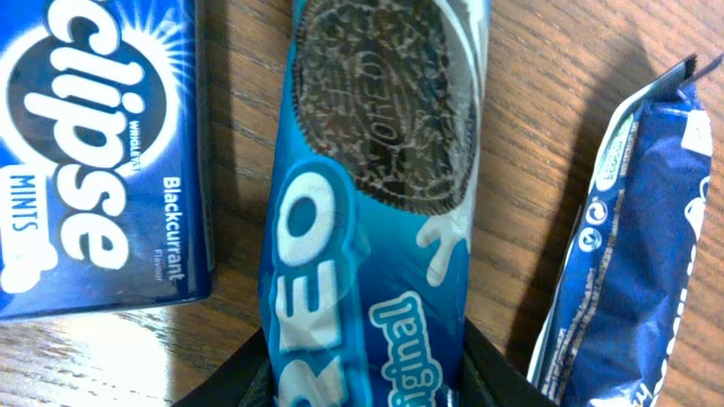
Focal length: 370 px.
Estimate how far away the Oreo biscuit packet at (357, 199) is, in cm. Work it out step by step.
Actual size ≈ 3.9 cm
Edges: (270, 192), (472, 210)
Size in the image = √((472 − 270)² + (210 − 192)²) = 203 px
Distance from the camera = focal length × actual size ÷ size in the image = 370 × 3.9 ÷ 203 = 7.1 cm
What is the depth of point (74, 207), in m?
0.068
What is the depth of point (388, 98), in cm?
6.7
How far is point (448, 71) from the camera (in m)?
0.069
